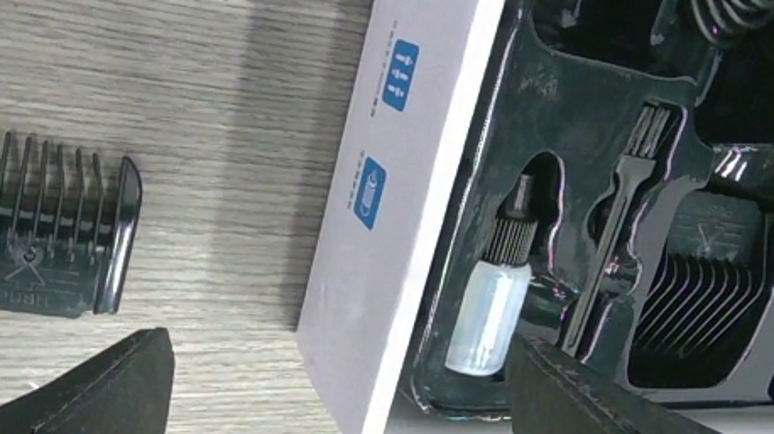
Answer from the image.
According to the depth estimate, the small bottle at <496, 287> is 18 cm from the camera.
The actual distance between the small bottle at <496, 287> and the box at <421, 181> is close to 4 cm.
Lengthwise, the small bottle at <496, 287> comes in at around 5 cm.
